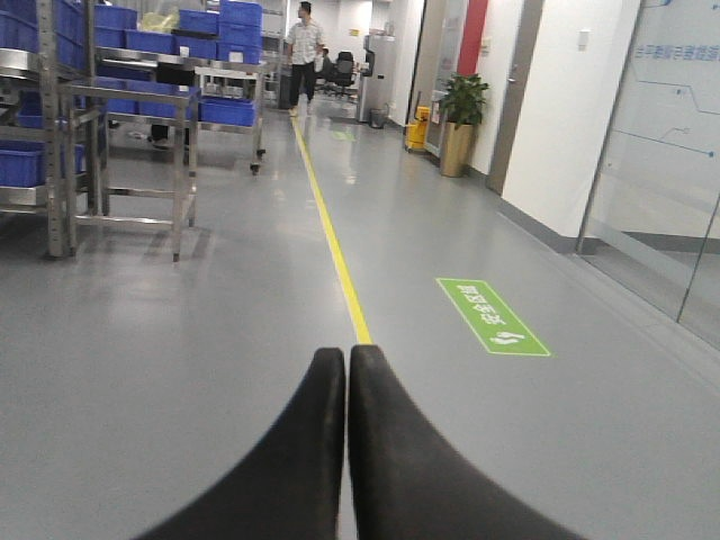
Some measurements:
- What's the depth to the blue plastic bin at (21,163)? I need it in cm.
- 225.2 centimetres
